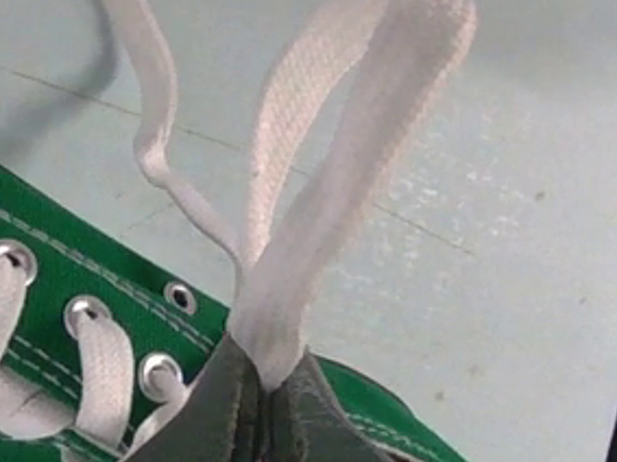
point (517, 171) z distance from camera ... 325 mm
point (210, 430) z distance from camera ... 103 mm
point (478, 266) z distance from camera ... 316 mm
point (20, 136) z distance from camera ... 226 mm
point (182, 227) z distance from camera ... 252 mm
point (583, 51) z distance from camera ... 341 mm
camera-to-point (245, 107) distance ... 262 mm
point (182, 227) to point (517, 171) dist ... 130 mm
